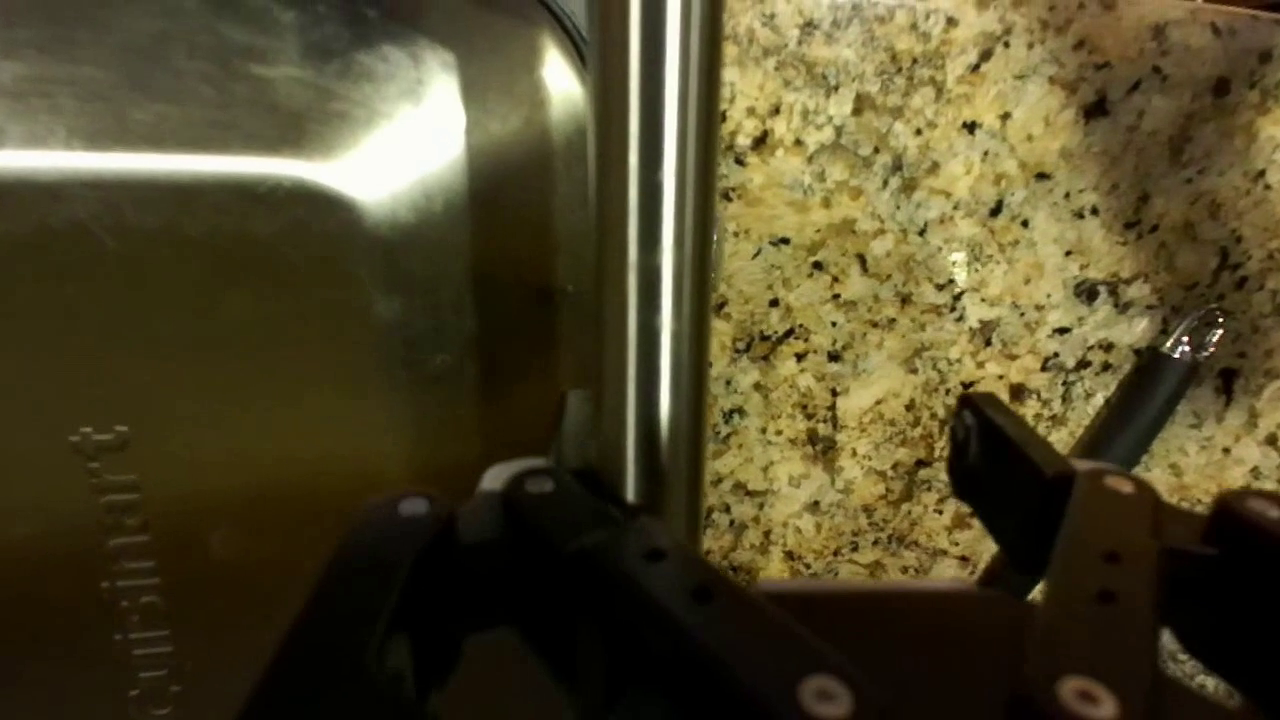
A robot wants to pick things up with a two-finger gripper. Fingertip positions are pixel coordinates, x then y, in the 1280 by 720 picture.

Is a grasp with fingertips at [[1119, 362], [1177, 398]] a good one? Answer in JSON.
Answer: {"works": true}

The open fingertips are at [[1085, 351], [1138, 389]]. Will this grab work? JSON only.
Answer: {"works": false, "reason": "finger_hits_object"}

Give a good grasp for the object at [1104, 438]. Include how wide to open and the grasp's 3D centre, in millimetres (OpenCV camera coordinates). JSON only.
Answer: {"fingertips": [[1110, 354], [1187, 402]], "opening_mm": 53, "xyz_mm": [244, 8, 354]}

